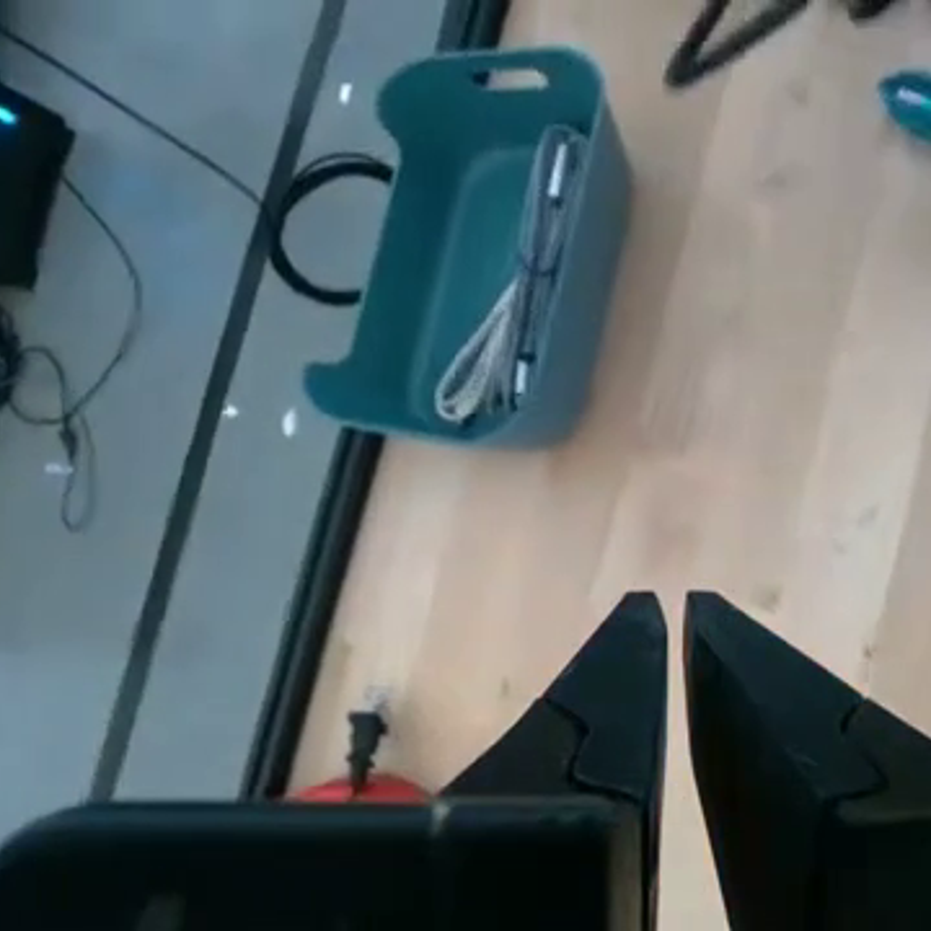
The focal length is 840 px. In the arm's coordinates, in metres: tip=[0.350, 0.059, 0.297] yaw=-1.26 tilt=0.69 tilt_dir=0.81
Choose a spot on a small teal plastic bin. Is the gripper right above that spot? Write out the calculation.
Small teal plastic bin: pixel (466, 125)
Going straight down, the gripper lands at: (858, 665)
Gap right in the picture ≈ -0.188 m
Gap up in the picture ≈ 0.306 m
Picture right, in the arm's axes = (cos(yaw), sin(yaw)) = (cos(-1.26), sin(-1.26)) = (0.306, -0.952)
Picture up, in the arm's axes = (-sin(yaw), cos(yaw)) = (0.952, 0.306)
Move = gap right × picture right + gap up × picture up = -0.188 × (0.306, -0.952) + 0.306 × (0.952, 0.306) = (0.234, 0.273) m
Goal = tip + move = (0.350, 0.059) + (0.234, 0.273) = (0.584, 0.332) m
Distance to move = √(0.234² + 0.273²) = 0.360 m
Lined up (within 0.02 m)? 0.360 ≥ 0.02, so no
